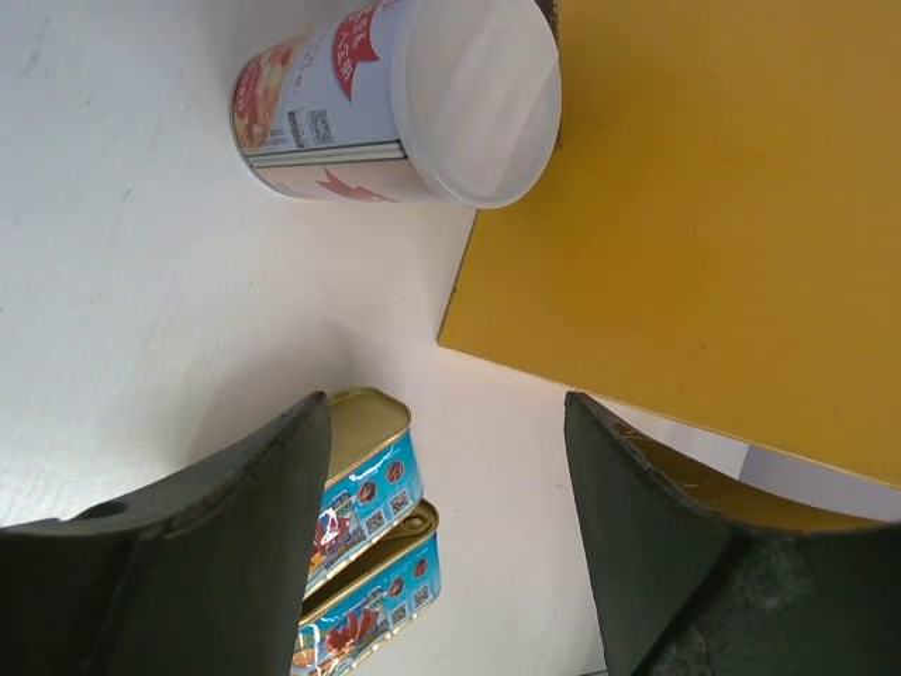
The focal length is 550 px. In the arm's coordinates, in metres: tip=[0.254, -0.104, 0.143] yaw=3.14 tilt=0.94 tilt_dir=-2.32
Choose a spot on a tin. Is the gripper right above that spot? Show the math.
Tin: at (392, 583)
Where the gripper would land: (244, 328)
Offset right in the picture ≈ 0.040 m
Offset up in the picture ≈ -0.126 m
Picture right, in the arm's axes = (cos(yaw), sin(yaw)) = (cos(3.14), sin(3.14)) = (-1.000, 0.002)
Picture up, in the arm's axes = (-sin(yaw), cos(yaw)) = (-0.002, -1.000)
Move = offset right × picture right + offset up × picture up = 0.040 × (-1.000, 0.002) + (-0.126) × (-0.002, -1.000) = (-0.040, 0.126) m
Target = tip + move = (0.254, -0.104) + (-0.040, 0.126) = (0.214, 0.022) m
Distance to move = √((-0.040)² + 0.126²) = 0.132 m
Lined up (within 0.02 m)? 0.132 ≥ 0.02, so no
